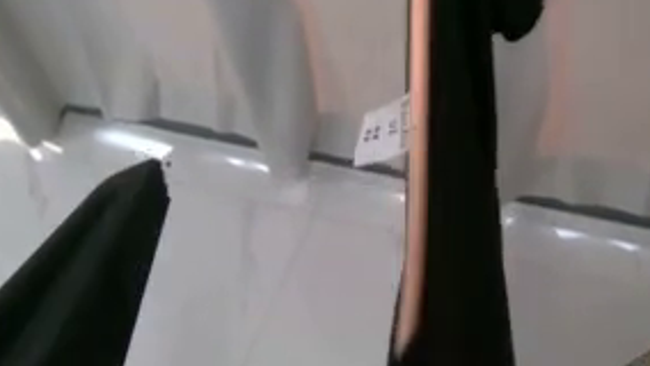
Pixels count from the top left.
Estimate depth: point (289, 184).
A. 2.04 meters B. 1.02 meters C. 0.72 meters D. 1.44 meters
D.

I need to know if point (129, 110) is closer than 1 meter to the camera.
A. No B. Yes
A.

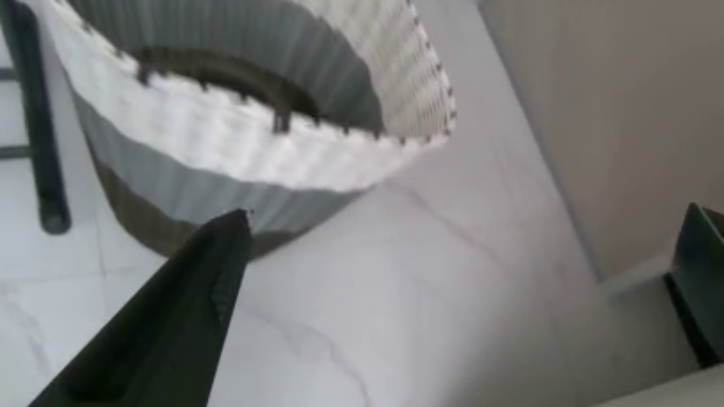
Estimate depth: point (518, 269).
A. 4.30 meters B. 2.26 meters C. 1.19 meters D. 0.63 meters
C.

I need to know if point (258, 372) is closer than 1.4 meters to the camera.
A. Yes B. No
A.

